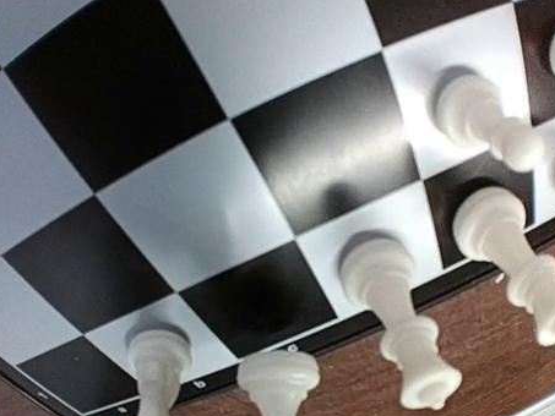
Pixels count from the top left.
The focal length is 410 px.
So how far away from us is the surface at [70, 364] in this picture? 4.1 in.
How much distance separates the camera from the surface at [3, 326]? 3.7 in.
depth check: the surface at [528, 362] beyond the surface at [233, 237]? Yes.
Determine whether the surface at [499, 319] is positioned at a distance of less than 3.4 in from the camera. No.
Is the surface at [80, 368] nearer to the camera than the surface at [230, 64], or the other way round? The surface at [230, 64].
